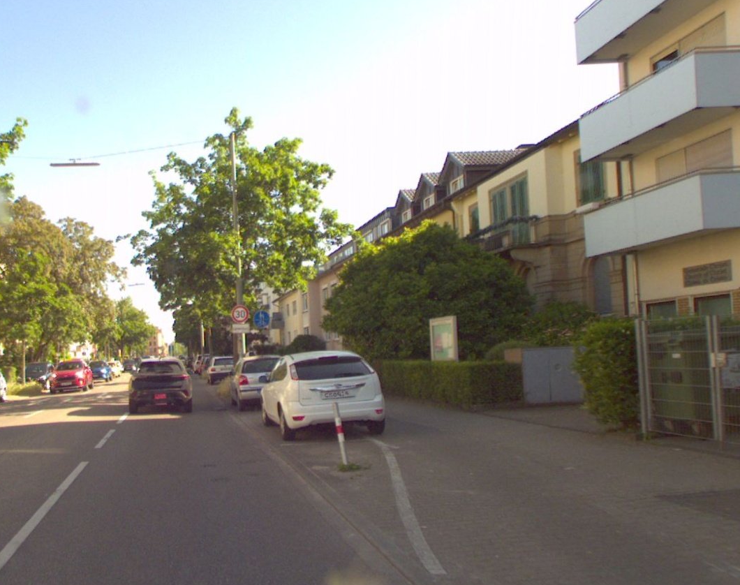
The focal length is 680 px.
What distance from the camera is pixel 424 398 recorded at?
17.2 m

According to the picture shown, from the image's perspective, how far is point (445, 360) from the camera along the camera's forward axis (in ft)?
55.5

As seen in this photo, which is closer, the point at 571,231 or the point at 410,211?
the point at 571,231

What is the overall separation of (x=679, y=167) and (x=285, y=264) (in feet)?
44.5

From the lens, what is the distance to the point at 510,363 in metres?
15.2

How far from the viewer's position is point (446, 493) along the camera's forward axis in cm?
703

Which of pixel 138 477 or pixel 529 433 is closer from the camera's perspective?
pixel 138 477

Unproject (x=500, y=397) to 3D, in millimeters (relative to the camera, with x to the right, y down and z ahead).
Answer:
(2489, 2161, 15043)

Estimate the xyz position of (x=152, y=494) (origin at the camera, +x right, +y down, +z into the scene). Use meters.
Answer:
(-2.34, 2.16, 6.93)

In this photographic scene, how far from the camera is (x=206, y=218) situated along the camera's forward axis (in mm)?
26599

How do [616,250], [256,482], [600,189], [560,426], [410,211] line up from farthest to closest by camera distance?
[410,211], [600,189], [616,250], [560,426], [256,482]

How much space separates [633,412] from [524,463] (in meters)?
2.40

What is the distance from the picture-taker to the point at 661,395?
32.7ft

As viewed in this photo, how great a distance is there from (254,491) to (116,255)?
176 ft

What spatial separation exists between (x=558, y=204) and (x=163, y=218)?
1406cm

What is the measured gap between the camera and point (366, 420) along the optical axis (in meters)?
12.0

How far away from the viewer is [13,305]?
1195 inches

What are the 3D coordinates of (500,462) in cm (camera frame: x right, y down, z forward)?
(145, 201, 864)

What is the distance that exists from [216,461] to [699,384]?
6056mm

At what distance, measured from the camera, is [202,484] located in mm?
7532

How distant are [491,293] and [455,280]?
1.13 metres

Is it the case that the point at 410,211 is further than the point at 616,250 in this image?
Yes

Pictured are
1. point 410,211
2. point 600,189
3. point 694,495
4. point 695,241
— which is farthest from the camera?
point 410,211
